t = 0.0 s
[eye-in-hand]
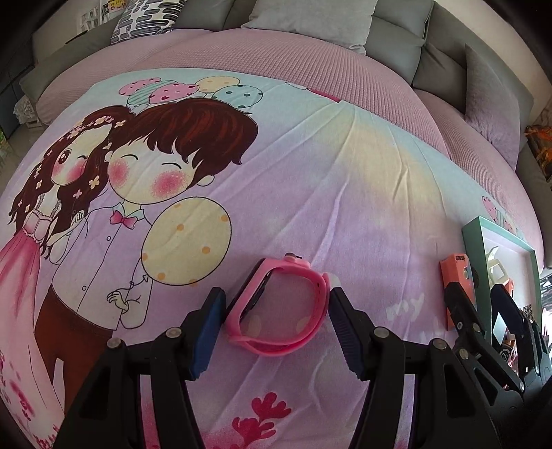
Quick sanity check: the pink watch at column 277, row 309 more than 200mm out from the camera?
No.

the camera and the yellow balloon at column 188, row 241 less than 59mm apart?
No.

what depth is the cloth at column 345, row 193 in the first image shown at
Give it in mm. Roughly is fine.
165

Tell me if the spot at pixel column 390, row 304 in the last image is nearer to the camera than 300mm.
Yes.

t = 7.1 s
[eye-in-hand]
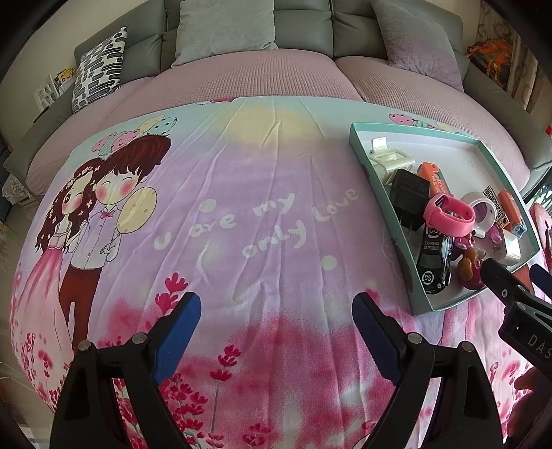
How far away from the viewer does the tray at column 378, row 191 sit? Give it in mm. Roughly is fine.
195

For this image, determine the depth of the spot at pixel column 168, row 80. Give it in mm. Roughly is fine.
459

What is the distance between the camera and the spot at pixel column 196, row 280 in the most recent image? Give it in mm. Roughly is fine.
175

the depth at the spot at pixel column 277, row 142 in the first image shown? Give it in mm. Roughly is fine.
176

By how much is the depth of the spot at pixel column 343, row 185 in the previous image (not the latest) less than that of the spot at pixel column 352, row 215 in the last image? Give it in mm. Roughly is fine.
31

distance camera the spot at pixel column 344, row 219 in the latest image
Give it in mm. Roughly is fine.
197

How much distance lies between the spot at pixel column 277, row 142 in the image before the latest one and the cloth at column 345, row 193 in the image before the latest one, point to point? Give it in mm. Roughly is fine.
75

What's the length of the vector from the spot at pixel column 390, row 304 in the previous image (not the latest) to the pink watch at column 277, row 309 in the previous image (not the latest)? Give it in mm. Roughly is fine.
84

